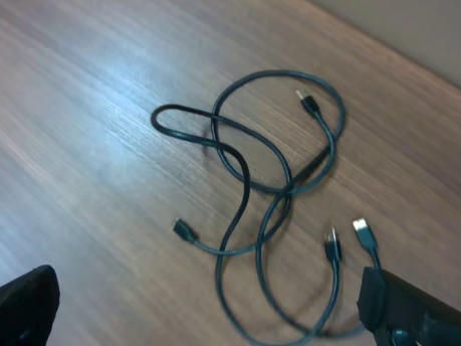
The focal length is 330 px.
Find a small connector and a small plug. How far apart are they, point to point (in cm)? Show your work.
Small connector: at (331, 244), depth ≈ 33.5 cm
Small plug: at (309, 105), depth ≈ 36.4 cm
Difference in the image plane ≈ 15.0 cm
Depth difference = 36.4 − 33.5 = 2.9 cm
Total distance = √(difference in the image plane² + depth difference²) = √(15.0² + 2.9²) = 15.3 cm
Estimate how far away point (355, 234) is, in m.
0.34
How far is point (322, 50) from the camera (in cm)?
38.8
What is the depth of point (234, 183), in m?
0.37
